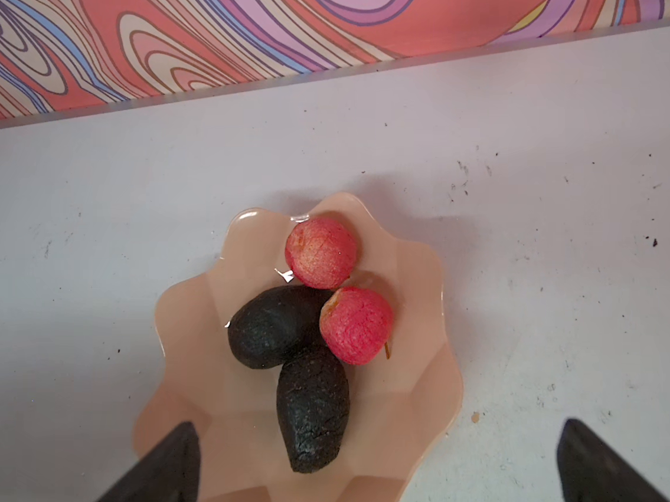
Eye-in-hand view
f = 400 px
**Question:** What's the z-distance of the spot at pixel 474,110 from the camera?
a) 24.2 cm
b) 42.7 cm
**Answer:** b

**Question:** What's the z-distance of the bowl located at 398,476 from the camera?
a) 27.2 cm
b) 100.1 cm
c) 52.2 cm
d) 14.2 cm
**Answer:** a

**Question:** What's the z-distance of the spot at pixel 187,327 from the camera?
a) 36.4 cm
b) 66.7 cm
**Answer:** a

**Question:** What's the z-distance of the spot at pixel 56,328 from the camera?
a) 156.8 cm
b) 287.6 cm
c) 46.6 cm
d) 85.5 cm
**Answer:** c

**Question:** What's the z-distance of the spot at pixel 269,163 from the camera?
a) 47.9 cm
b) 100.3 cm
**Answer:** a

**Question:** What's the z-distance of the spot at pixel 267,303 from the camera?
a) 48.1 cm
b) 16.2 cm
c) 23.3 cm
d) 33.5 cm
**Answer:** d

